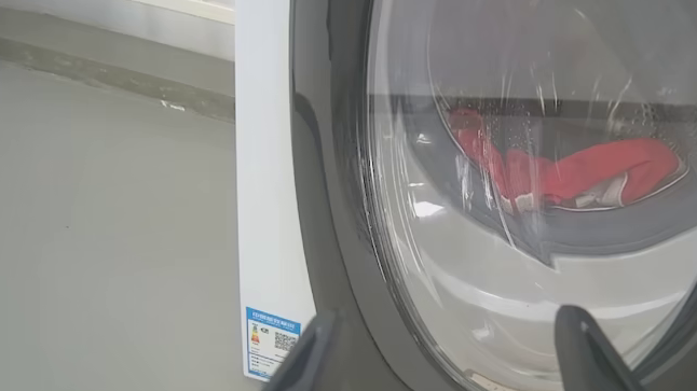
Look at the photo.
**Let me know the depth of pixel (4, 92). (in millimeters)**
1247 millimeters

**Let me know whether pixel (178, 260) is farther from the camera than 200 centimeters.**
No

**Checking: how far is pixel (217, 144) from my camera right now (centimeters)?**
115.1 centimeters

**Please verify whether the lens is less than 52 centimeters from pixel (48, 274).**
No

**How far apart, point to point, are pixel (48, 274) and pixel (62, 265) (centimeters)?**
2.2 centimeters

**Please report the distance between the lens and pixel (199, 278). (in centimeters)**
85.2 centimeters

